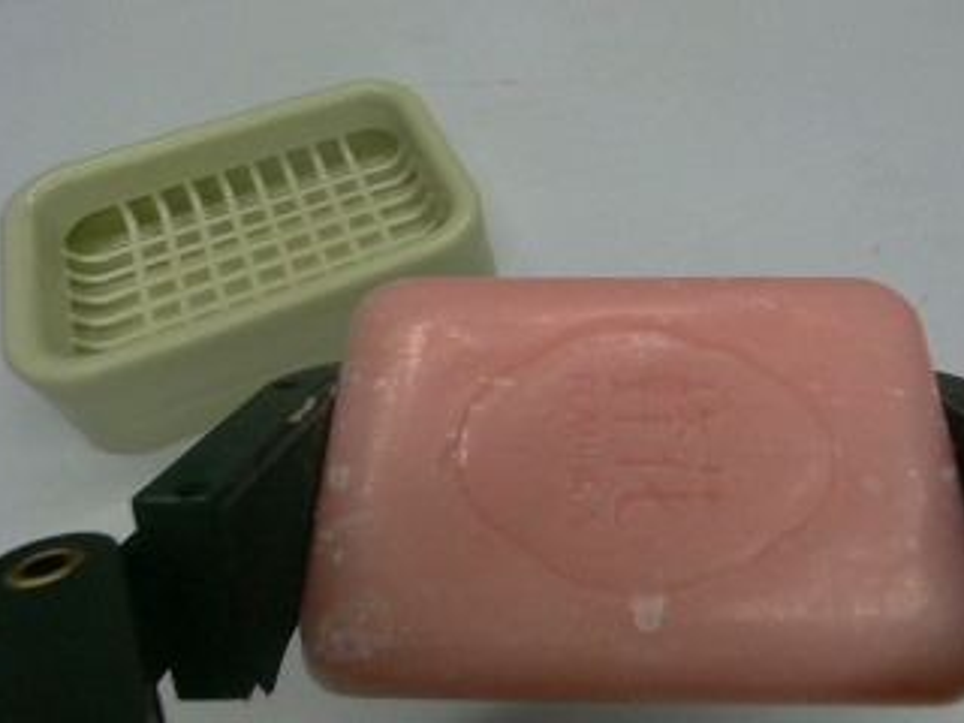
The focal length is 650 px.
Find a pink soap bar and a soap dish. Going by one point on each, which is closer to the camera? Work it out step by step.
Pink soap bar: pixel (640, 516), depth ≈ 7.2 cm
Soap dish: pixel (200, 245), depth ≈ 19.3 cm
Compare the depths: 7.2 < 19.3
Closer: pink soap bar
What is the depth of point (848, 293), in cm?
8.5
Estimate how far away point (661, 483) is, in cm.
7.4
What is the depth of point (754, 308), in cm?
8.3
